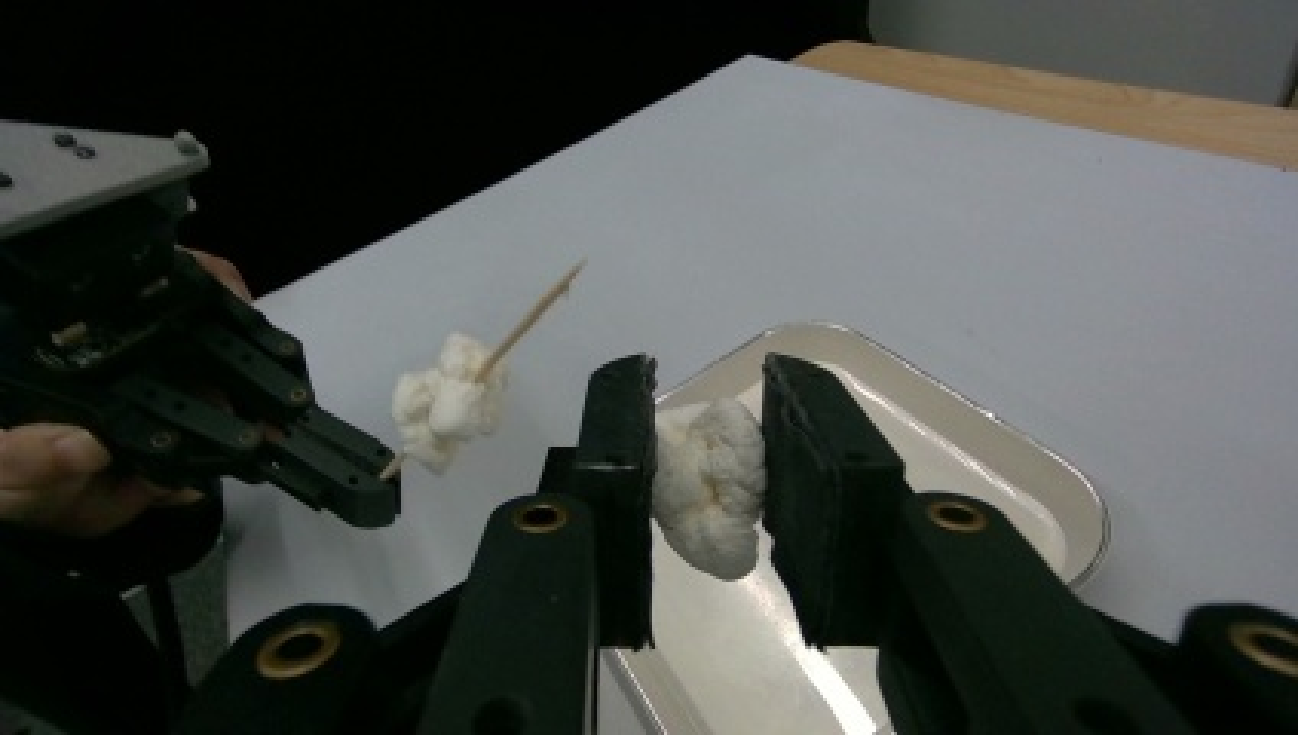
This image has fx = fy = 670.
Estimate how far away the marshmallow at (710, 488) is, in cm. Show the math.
Physical span ≈ 2.5 cm
Opposite edges: (710, 402), (710, 574)
Apparent span = 574 − 402 = 172 px
Distance from the camera = focal length × physical span / apparent span = 670 × 2.5 / 172 = 9.7 cm
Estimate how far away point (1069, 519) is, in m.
0.207
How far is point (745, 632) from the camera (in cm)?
21.6
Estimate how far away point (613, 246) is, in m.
0.424
